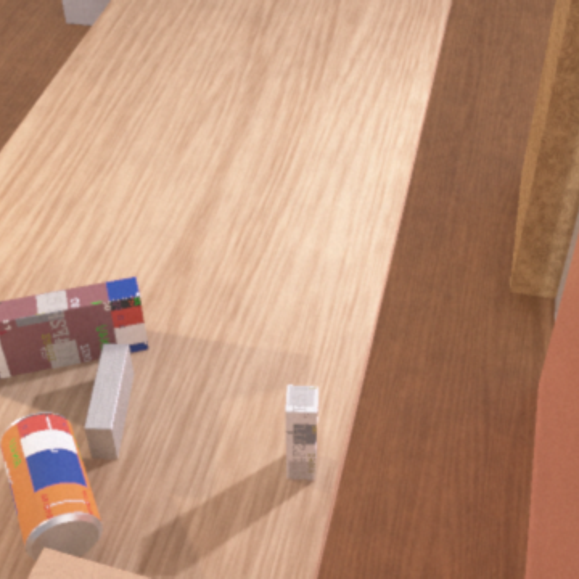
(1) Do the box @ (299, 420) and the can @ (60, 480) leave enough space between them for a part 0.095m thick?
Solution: Yes
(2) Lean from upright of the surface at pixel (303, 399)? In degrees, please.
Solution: 90
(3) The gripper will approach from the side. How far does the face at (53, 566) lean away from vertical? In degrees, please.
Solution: 90
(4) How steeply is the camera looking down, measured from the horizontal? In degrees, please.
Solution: 44
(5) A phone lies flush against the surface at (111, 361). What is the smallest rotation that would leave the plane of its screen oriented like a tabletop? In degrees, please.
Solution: 0
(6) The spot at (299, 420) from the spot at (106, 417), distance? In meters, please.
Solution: 0.184
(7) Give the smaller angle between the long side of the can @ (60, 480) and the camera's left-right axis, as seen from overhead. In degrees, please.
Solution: 67
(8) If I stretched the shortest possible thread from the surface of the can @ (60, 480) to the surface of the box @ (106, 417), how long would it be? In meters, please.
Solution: 0.010
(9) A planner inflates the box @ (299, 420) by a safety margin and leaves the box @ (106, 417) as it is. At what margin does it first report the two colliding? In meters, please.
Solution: 0.159
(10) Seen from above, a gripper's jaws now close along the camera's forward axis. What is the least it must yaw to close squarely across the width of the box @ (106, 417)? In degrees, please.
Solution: 88
